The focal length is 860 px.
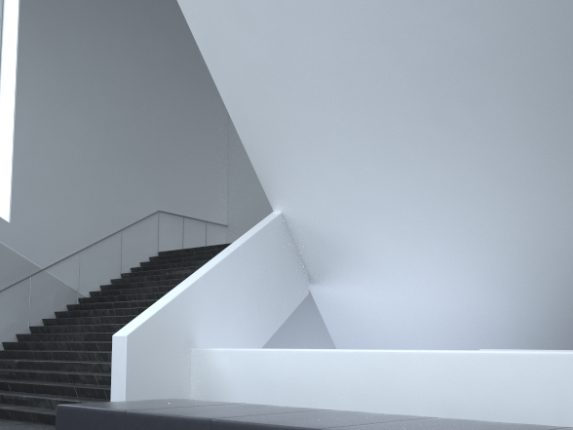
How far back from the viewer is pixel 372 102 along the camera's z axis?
12461mm

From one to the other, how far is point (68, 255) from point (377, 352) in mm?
11271

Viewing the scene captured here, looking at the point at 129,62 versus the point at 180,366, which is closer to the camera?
the point at 180,366

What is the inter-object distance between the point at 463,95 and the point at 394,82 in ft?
3.53

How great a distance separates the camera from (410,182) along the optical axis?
527 inches

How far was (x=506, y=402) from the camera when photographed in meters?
9.16

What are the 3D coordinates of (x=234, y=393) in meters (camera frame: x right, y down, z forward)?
(-0.74, 2.52, 12.18)

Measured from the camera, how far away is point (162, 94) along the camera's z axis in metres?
23.5

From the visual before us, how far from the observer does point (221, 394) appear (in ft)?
40.6

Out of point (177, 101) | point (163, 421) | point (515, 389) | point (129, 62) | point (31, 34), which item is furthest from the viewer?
point (177, 101)

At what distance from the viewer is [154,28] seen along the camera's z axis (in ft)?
76.9

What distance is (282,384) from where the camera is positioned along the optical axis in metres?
11.5

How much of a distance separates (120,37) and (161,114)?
2397 millimetres

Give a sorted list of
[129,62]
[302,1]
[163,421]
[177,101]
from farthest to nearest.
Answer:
[177,101]
[129,62]
[302,1]
[163,421]

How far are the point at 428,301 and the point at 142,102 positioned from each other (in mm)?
10413

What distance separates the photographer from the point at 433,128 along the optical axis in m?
12.0

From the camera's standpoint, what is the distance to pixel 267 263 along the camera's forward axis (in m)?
16.0

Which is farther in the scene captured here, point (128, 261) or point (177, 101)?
point (177, 101)

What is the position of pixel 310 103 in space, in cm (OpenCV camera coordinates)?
(37, -173, 1346)

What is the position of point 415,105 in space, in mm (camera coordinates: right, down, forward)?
(1773, -1498, 11917)

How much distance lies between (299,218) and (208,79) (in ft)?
33.5

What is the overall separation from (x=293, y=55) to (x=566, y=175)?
428 cm

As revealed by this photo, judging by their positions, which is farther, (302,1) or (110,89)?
(110,89)
